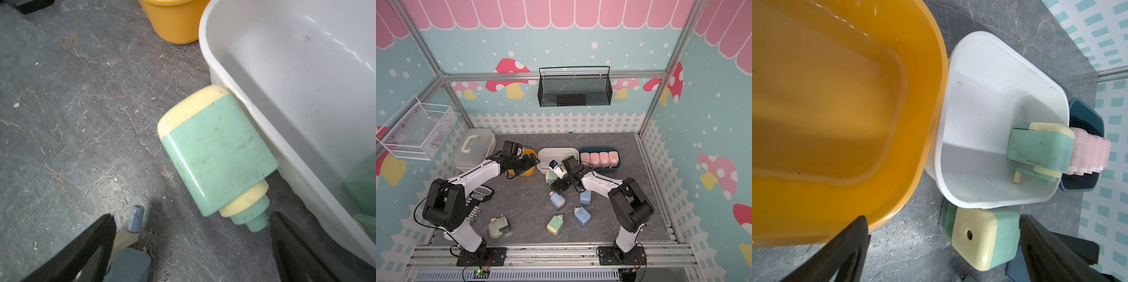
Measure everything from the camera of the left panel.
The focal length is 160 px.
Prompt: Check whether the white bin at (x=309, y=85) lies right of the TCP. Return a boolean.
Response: True

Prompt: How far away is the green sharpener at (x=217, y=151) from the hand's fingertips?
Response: The green sharpener at (x=217, y=151) is 4.6 centimeters away.

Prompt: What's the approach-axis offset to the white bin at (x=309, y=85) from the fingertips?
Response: Around 11.6 centimeters to go.

